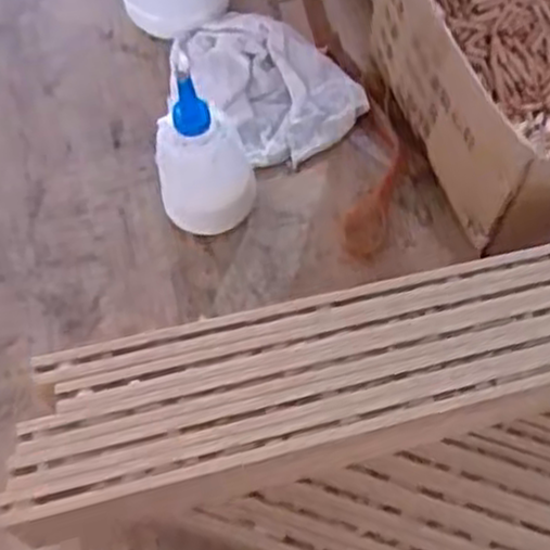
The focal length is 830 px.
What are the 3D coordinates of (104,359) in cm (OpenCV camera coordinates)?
(-8.6, 4.2, 44.6)

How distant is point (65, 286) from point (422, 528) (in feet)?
0.995

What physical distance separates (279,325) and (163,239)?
200mm

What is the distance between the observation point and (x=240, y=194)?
0.590 metres

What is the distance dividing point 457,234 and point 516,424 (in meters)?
0.179

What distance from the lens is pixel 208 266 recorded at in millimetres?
614

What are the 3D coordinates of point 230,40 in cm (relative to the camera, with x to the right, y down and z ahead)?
(-3.7, -19.3, 67.0)

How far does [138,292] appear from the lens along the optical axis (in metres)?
0.613

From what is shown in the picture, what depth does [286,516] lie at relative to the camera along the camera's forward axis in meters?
0.479

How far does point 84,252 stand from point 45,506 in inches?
9.71

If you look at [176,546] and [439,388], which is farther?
[176,546]

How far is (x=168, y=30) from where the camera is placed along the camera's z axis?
2.296 feet

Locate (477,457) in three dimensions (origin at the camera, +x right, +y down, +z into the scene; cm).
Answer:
(11.9, 10.5, 48.8)

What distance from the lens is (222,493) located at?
1.538 ft

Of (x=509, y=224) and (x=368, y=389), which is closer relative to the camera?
(x=368, y=389)

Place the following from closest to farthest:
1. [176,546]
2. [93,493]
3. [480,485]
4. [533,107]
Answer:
[93,493] → [480,485] → [176,546] → [533,107]

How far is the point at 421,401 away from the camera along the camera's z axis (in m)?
0.434

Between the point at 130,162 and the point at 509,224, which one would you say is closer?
the point at 509,224

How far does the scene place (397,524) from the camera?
1.552 ft

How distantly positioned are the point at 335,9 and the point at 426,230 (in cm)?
24.4

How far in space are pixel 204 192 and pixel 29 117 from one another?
19.8cm

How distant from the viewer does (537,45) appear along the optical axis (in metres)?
0.625

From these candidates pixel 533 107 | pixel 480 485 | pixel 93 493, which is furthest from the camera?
pixel 533 107
